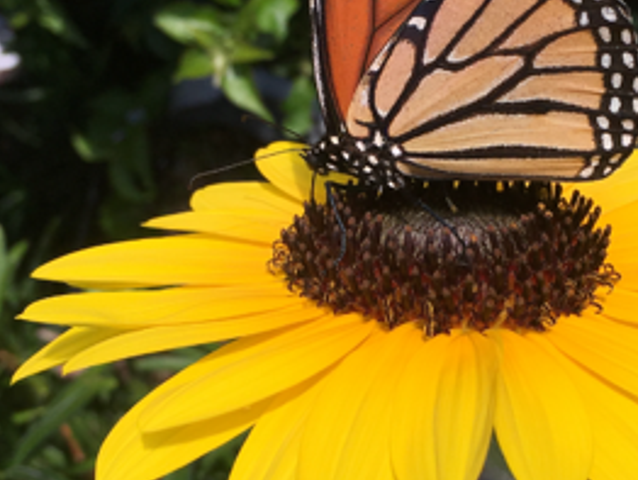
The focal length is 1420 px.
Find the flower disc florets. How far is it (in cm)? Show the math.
Location: (449, 254)
Edges: (273, 254), (605, 254)
Apparent span = 605 - 273 = 332 px
True span ≈ 4.1 cm
Distance from the camera = focal length × true span / apparent span = 1420 × 4.1 / 332 = 17.5 cm
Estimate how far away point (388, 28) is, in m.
0.208
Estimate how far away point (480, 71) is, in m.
0.209
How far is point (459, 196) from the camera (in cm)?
19.2
